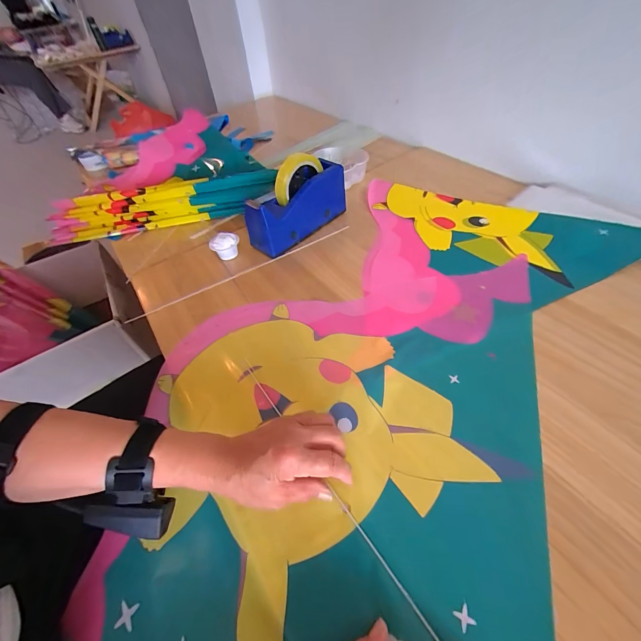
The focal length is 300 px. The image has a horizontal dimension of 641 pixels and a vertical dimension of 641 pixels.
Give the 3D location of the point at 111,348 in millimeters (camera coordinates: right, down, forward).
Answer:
(-443, 60, 638)

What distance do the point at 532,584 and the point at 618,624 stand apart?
0.191ft

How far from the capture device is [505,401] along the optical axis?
0.352 m

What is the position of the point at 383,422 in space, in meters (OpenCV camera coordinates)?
(0.072, 0.117, 0.347)

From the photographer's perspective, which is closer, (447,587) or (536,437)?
(447,587)

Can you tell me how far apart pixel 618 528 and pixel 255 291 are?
502 mm

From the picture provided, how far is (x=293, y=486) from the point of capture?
0.276m

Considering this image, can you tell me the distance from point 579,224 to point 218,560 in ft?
2.344

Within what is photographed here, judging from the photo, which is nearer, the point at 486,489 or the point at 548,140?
the point at 486,489

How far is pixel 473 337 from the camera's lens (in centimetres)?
41.1

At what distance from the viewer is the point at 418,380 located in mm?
378

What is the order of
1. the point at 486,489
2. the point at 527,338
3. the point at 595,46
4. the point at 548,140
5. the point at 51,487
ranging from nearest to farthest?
the point at 51,487, the point at 486,489, the point at 527,338, the point at 595,46, the point at 548,140

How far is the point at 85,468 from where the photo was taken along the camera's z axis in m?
0.251

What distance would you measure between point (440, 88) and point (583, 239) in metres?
0.631

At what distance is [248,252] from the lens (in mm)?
602

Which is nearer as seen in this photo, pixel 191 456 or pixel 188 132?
pixel 191 456

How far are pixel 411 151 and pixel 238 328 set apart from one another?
0.648m

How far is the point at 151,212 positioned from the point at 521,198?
2.553ft

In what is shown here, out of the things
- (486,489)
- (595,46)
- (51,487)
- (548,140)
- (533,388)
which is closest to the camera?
(51,487)

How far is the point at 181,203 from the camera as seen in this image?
660 mm

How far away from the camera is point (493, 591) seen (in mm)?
252

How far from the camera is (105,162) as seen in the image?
932mm

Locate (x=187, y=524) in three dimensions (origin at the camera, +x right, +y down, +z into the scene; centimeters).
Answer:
(-13.6, 20.8, 30.6)
